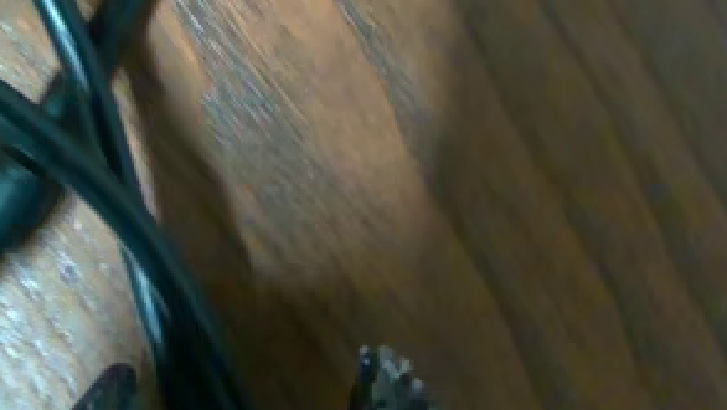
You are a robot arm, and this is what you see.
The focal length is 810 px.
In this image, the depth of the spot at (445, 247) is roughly 11.3cm.
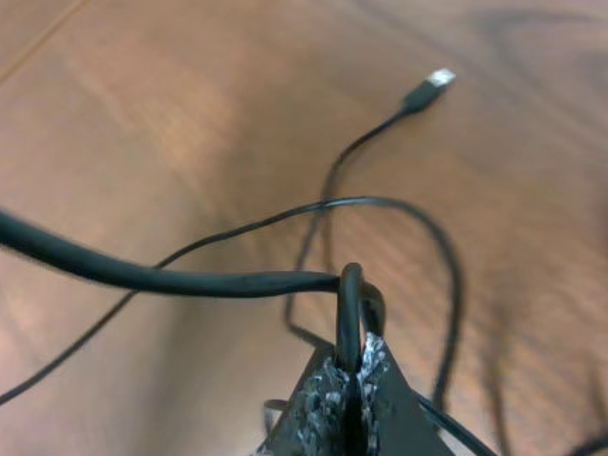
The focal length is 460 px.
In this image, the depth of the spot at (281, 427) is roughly 6.8cm.
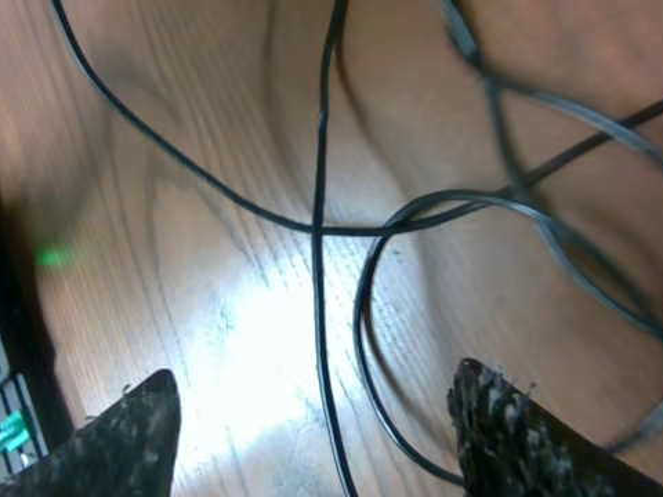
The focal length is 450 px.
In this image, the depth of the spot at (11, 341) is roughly 32.0cm.
